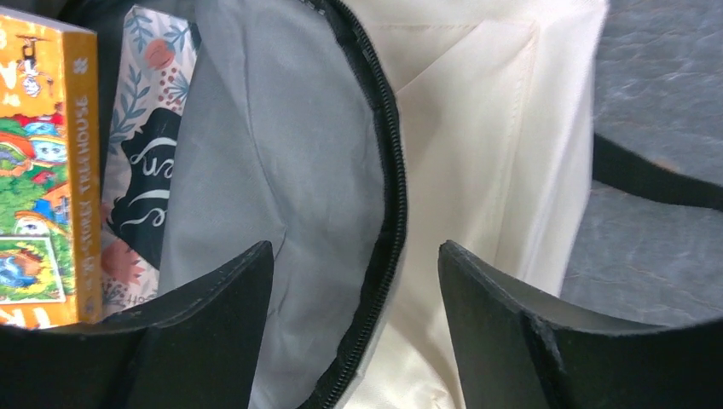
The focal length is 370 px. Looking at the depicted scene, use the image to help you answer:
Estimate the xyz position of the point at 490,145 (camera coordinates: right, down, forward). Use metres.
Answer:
(0.064, -0.029, 0.179)

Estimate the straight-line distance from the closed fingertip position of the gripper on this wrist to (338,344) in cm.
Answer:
4.2

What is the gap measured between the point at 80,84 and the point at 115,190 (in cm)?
8.4

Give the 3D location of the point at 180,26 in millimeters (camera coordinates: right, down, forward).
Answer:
(-104, -104, 212)

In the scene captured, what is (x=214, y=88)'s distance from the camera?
0.182 metres

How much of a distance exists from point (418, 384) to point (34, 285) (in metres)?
0.205

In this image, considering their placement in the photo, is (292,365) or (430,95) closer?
(292,365)

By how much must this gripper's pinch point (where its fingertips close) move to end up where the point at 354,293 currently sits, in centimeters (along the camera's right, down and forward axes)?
(-0.1, 1.9, 0.1)

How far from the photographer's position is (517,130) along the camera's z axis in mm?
175

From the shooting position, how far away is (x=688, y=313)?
0.227 m

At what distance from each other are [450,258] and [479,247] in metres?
0.072

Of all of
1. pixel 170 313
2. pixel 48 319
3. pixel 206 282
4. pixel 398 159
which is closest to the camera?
pixel 170 313

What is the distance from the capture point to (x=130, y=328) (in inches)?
2.36

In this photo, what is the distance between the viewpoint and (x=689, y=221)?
0.731 ft

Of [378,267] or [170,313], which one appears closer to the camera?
[170,313]

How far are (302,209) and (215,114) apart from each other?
2.75 inches

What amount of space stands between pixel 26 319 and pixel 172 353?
187mm

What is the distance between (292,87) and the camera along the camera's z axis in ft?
0.527

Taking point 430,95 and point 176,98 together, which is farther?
point 176,98

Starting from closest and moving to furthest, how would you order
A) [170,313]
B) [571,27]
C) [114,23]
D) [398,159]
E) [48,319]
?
[170,313], [398,159], [571,27], [48,319], [114,23]

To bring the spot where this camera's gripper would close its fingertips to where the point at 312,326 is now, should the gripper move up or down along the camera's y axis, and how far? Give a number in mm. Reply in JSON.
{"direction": "down", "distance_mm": 35}

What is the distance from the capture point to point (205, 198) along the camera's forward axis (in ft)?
0.609

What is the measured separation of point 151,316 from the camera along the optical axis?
74 mm

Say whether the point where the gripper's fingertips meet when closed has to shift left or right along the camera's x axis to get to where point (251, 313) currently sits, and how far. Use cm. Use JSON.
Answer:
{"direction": "left", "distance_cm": 2.9}

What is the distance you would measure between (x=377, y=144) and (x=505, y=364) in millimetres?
92

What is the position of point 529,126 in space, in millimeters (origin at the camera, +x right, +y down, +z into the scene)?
(80, -37, 173)

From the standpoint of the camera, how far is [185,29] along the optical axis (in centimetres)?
21.2
